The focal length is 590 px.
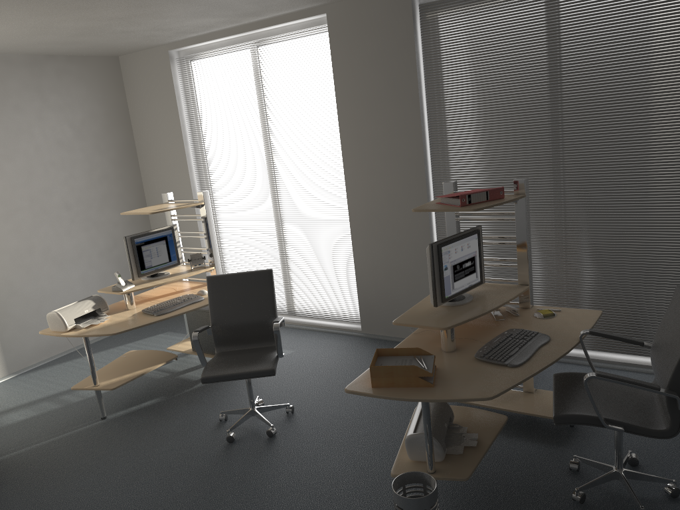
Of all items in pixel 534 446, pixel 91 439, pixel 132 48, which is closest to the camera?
pixel 534 446

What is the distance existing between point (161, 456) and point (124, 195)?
361 centimetres

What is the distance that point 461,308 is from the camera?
3.46 meters

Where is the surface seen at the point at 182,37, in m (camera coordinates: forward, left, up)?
(5.78, 1.55, 2.13)

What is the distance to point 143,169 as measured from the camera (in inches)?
267

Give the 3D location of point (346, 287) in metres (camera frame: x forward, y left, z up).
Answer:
(5.70, -0.06, -0.31)

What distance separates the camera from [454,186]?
388 cm

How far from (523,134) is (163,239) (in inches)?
122

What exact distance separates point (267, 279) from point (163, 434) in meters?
1.34

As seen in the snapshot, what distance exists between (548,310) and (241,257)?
3.63 meters

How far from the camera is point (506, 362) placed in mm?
3008

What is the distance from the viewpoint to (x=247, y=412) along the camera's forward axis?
416 cm

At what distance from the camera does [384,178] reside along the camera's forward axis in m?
5.10

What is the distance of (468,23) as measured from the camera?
4450 millimetres

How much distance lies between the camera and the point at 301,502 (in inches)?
130

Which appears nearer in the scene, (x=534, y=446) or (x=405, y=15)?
(x=534, y=446)

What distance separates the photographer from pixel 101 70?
6370mm

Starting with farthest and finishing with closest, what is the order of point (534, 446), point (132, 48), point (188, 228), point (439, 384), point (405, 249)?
1. point (188, 228)
2. point (132, 48)
3. point (405, 249)
4. point (534, 446)
5. point (439, 384)

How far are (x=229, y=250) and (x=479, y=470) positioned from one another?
3.88 metres

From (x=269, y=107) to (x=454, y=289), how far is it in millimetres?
3020

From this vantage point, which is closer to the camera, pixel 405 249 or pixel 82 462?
pixel 82 462

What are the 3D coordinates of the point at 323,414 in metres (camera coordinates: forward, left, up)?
(4.25, 0.12, -1.15)

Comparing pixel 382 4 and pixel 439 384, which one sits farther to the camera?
pixel 382 4
